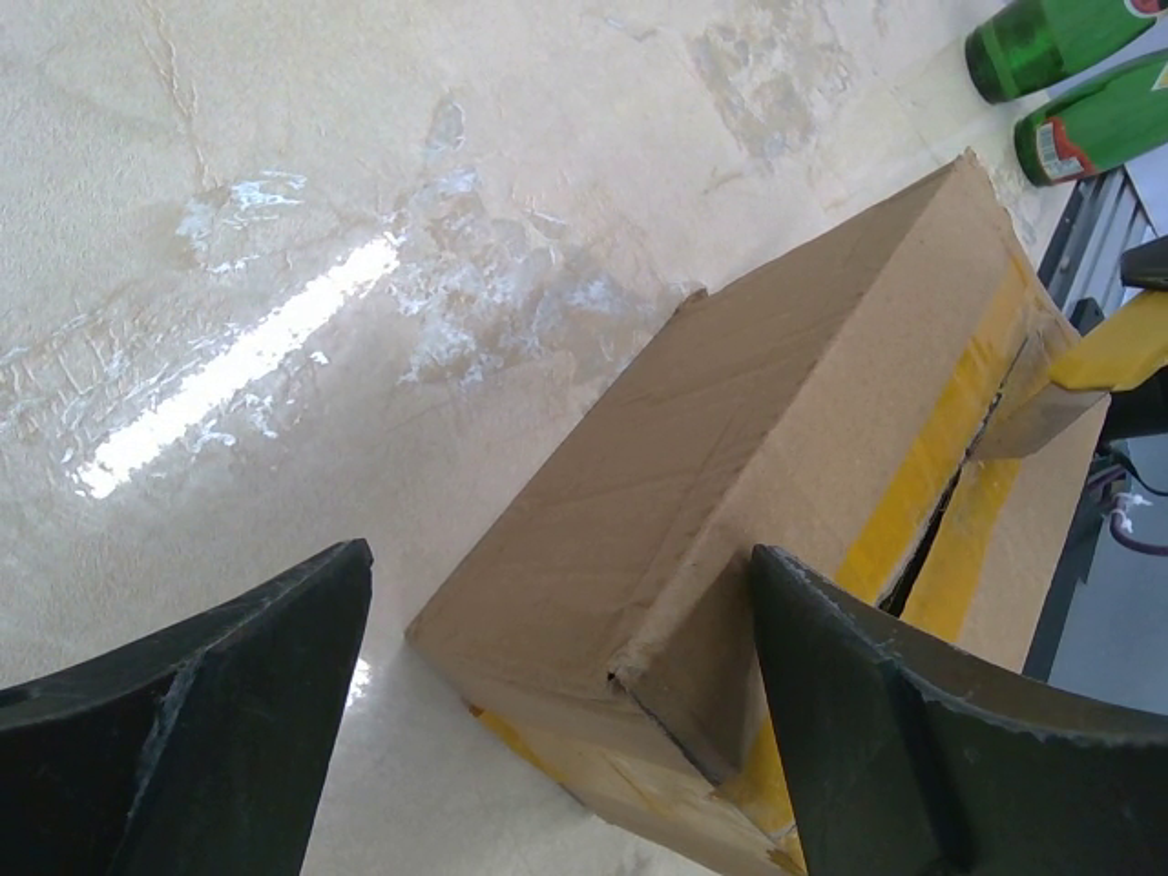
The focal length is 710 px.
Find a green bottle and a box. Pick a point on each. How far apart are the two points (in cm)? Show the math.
Green bottle: at (1108, 119), depth ~ 51.2 cm
Box: at (805, 406), depth ~ 16.7 cm
Offset across the image ~ 39.6 cm
Depth offset = 51.2 - 16.7 = 34.5 cm
Straight-line distance = sqrt(offset across the image**2 + depth offset**2) = sqrt(39.6**2 + 34.5**2) = 52.5 cm
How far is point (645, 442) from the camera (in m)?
0.217
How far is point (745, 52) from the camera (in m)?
0.389
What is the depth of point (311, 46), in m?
0.253
